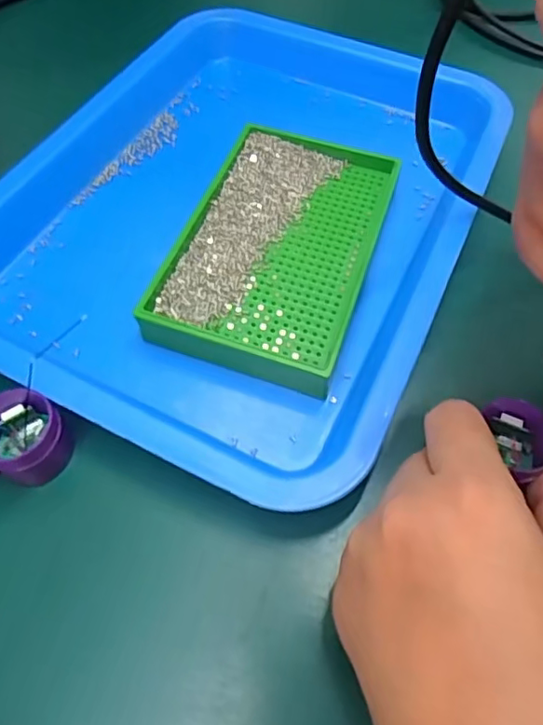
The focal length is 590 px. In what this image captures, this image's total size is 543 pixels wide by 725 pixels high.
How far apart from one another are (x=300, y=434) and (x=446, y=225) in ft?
0.414

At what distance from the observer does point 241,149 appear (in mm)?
311

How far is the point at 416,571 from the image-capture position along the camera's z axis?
0.172 m

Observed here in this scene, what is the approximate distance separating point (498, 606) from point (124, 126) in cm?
31.1

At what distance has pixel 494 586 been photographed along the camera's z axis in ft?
0.533

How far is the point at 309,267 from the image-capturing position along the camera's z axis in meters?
0.279

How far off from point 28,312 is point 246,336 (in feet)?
0.357

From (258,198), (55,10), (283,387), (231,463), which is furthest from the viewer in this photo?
(55,10)

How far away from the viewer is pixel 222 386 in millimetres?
267

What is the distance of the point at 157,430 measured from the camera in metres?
0.231

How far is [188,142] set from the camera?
34.6 cm

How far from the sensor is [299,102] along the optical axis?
0.364 metres

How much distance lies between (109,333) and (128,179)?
0.103 meters

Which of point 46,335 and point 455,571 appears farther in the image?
point 46,335

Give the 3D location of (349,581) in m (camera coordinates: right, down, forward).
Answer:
(0.024, 0.064, 0.190)

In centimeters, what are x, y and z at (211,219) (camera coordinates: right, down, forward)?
(-3.0, -7.3, 29.0)

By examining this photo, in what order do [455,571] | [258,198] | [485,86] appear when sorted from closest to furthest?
1. [455,571]
2. [258,198]
3. [485,86]

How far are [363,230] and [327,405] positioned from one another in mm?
92

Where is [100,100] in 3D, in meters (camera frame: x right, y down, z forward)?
(-0.101, -0.155, 0.328)

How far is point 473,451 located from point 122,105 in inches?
11.18

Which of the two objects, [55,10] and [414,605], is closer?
[414,605]

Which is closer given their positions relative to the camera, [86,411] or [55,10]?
[86,411]

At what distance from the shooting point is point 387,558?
0.178 metres
